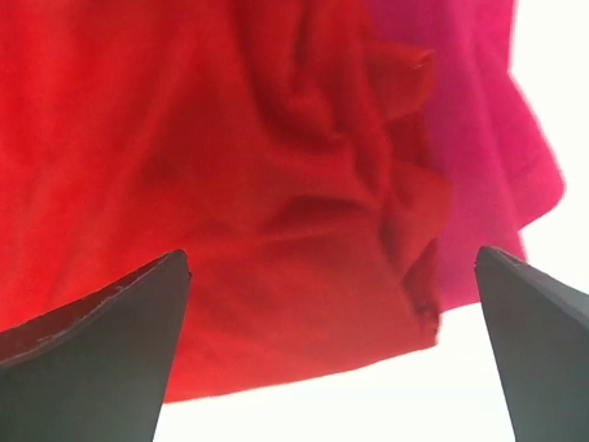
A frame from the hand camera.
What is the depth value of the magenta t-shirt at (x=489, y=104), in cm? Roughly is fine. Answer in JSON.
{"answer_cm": 19}
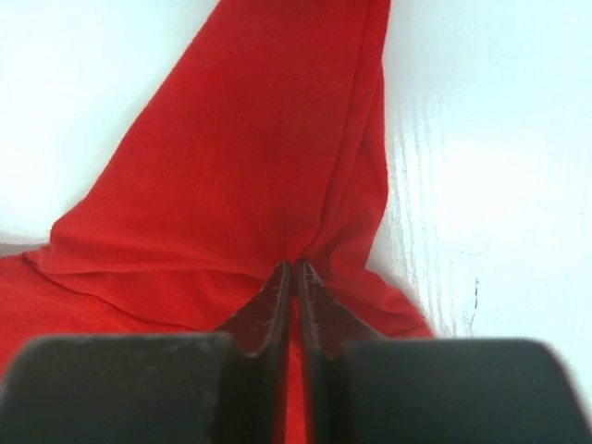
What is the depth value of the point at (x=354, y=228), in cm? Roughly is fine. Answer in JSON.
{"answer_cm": 14}
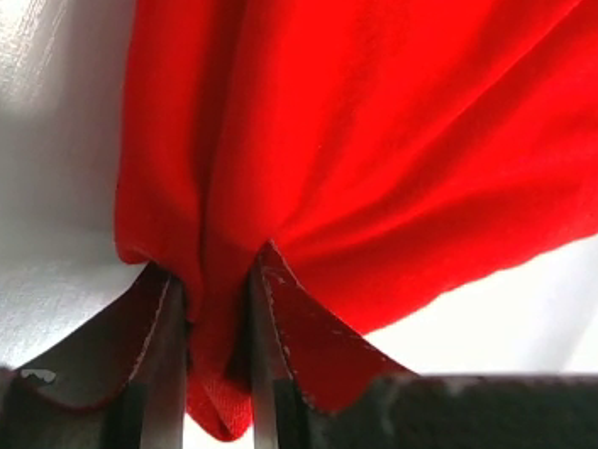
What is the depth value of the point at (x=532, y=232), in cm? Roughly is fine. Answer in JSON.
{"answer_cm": 22}
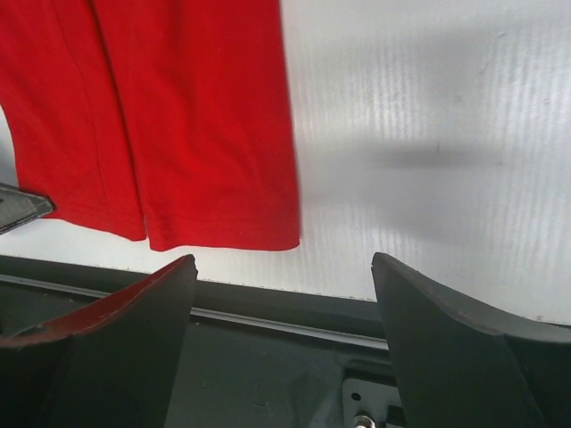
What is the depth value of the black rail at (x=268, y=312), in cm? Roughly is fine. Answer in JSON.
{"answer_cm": 24}
